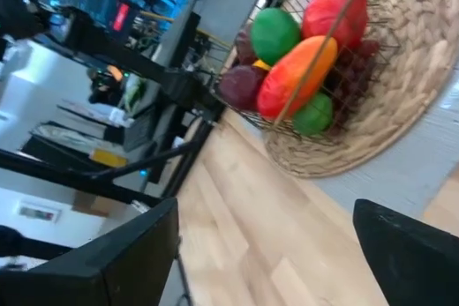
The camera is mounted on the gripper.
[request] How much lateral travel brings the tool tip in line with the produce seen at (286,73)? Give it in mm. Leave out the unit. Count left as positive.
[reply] -39
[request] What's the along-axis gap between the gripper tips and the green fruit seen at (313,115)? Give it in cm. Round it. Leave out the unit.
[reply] 27
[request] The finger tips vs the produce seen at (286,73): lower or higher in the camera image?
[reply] lower
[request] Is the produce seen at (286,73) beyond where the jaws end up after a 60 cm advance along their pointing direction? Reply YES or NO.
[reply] NO
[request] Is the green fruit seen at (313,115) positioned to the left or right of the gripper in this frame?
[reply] right
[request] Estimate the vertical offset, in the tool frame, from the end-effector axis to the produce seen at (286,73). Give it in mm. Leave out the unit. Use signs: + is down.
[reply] -35
